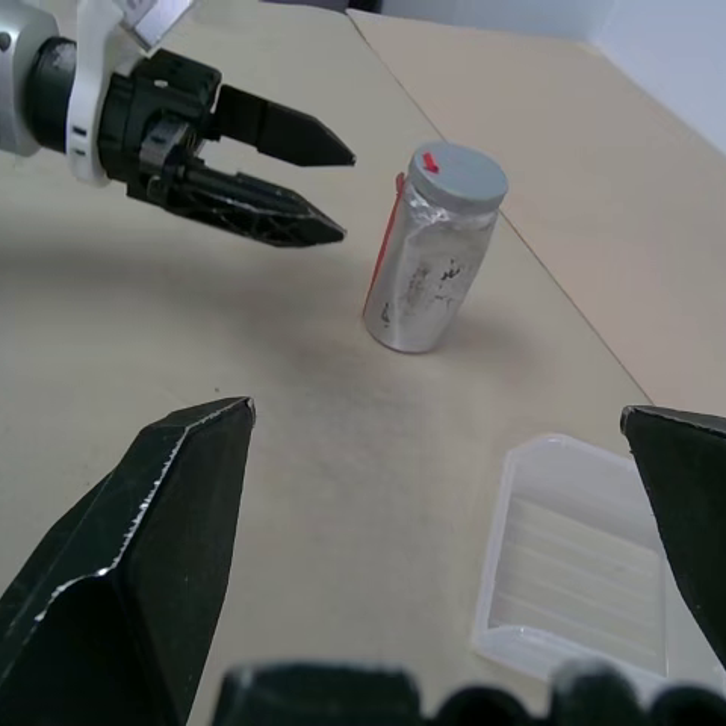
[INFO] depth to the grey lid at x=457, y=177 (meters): 0.290
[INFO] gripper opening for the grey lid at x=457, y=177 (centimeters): 4.8
